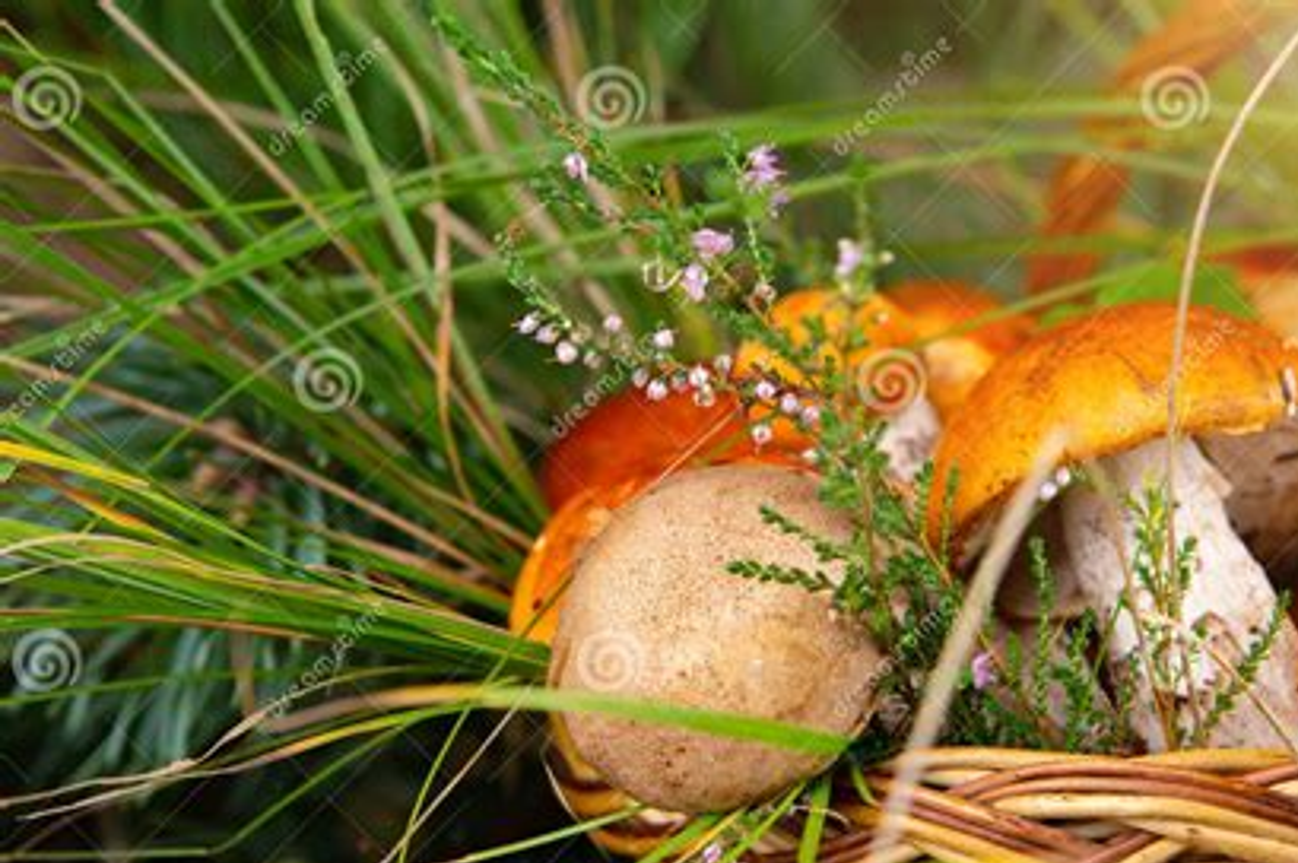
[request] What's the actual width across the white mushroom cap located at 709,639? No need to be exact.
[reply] It measures about 7 centimeters.
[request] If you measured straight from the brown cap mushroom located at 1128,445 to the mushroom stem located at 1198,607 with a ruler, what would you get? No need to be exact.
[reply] Close to 5 centimeters.
